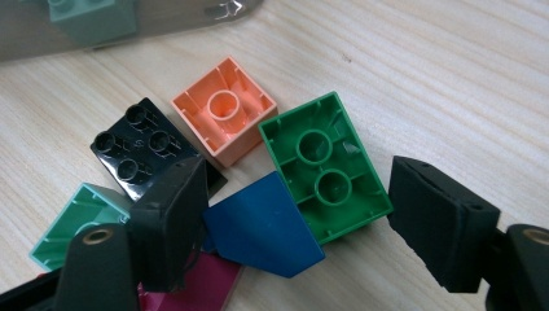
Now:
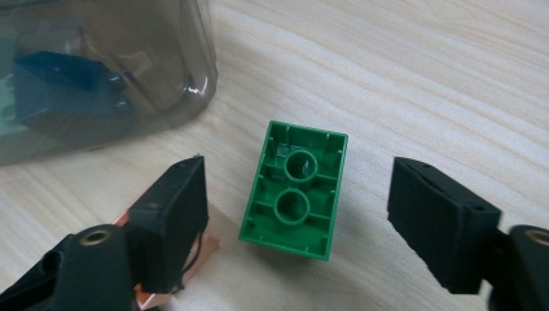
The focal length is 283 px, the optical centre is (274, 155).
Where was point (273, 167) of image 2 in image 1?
moved
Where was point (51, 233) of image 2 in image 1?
[119, 111]
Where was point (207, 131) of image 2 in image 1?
[262, 26]
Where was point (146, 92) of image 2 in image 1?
out of view
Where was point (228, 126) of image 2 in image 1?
[282, 22]
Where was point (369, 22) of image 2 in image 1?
out of view
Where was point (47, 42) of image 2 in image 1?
out of view
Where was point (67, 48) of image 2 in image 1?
out of view
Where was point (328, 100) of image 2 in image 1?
[380, 0]
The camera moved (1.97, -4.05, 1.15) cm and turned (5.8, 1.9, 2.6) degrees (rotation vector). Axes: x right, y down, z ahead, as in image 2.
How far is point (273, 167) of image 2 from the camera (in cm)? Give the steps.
Match in image 1: it moved, so can't triangulate
Depth by eye ≈ 10.8 cm
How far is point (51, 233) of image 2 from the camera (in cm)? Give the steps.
Match in image 1: (119, 111)
Lens distortion: small
Without the rotation = (119, 111) rotated by (-5.8, -1.9, -2.6) degrees = (107, 147)
Parallax in y = 147 − 233 = -86 px
Pixels from centre = 147 − 155 = -8 px
Depth = (focal length × move down − pixels from centre × move ahead) / parallax = (283 × (-4.05) − (-8) × 1.15) / (-86) = (-1146.15 − (-9.2)) / (-86) = -1136.95 / (-86) = 13.2 cm
